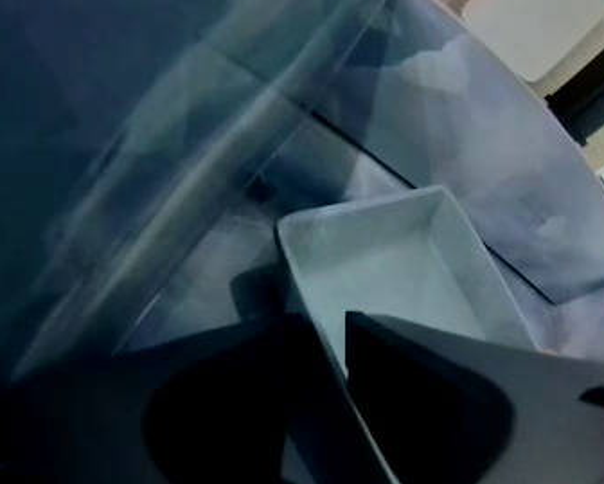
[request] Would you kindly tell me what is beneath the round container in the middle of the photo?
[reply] The container is actually rectangular rather than round, and it rests on a smooth greyish surface.
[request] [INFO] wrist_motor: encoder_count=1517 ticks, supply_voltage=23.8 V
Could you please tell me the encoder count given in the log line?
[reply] The encoder count in the log line is 1517 ticks.
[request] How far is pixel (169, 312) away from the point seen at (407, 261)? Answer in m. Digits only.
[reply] 0.156
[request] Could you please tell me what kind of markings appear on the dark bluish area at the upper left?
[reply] Pale, blurry diagonal streaks
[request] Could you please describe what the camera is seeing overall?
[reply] The view is tilted and rather dim, showing a pale, open rectangular container on a smooth, greyish surface. Dark gripper parts fill much of the lower edge, and a large dark, bluish area with pale streaks takes up the upper left. Part of a lighter background shows in the top right corner.
